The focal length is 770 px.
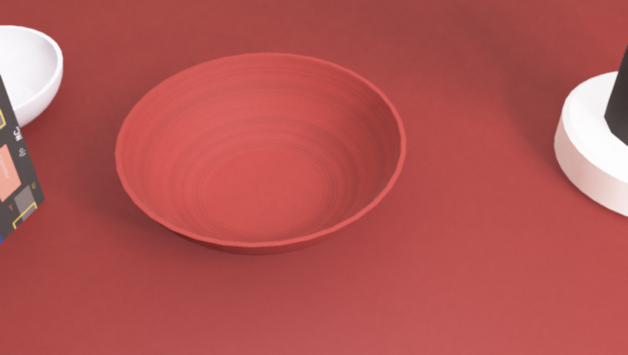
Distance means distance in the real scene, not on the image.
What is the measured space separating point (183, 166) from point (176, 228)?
0.10 m

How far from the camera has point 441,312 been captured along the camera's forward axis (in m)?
0.46

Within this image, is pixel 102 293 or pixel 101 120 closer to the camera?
pixel 102 293

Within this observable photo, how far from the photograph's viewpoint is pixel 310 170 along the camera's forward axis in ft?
1.77

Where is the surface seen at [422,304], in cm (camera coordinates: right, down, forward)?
(6.5, 7.6, 46.3)

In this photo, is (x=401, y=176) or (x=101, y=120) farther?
(x=101, y=120)

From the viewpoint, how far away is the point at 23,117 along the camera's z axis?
0.55m

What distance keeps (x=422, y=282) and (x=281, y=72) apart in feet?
0.62

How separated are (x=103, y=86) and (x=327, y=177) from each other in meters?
0.21

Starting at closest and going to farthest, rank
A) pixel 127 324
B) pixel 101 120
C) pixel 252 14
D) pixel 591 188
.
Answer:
pixel 127 324
pixel 591 188
pixel 101 120
pixel 252 14

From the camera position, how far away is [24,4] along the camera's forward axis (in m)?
0.70

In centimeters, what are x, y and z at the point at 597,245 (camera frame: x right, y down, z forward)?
(18.2, 4.3, 49.5)

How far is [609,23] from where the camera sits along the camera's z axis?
26.66 inches

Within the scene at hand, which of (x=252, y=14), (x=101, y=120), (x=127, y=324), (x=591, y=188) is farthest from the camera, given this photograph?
(x=252, y=14)

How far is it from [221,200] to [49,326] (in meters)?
0.14

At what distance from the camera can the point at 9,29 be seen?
0.61 metres

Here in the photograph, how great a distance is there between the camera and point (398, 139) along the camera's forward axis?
0.49m

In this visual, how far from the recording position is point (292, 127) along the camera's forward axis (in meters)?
0.56

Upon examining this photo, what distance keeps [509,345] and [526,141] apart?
18.0 cm

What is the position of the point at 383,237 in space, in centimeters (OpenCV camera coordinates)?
(4.5, 3.9, 50.0)

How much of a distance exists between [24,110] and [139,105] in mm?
90

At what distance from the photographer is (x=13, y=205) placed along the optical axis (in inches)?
19.58
